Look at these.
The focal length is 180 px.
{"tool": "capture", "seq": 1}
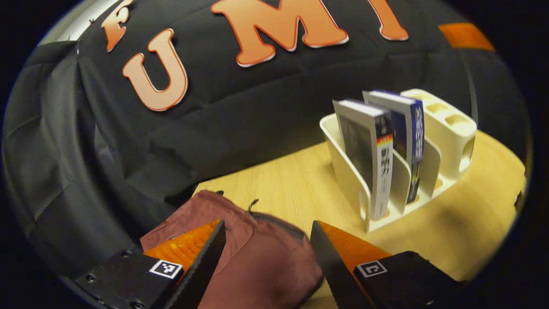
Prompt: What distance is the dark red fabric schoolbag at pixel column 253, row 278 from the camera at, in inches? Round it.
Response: 9

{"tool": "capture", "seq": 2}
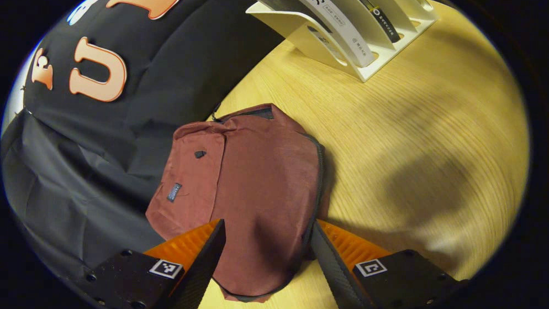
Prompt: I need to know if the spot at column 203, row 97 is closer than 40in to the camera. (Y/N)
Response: Y

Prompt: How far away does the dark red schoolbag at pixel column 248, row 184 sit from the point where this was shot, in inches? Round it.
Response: 8

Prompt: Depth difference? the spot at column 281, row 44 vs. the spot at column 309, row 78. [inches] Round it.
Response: 7

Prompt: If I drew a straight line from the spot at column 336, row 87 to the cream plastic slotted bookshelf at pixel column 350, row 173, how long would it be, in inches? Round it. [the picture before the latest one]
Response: 15

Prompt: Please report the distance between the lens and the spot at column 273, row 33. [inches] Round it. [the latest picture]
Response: 18

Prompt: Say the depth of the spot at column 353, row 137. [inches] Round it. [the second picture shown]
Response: 8

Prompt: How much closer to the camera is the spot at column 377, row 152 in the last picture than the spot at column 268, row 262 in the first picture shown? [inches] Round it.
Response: 3

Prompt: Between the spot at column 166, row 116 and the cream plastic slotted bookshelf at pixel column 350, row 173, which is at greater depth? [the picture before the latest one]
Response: spot at column 166, row 116

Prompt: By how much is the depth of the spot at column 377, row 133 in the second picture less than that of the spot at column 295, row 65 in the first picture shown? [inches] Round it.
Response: 11

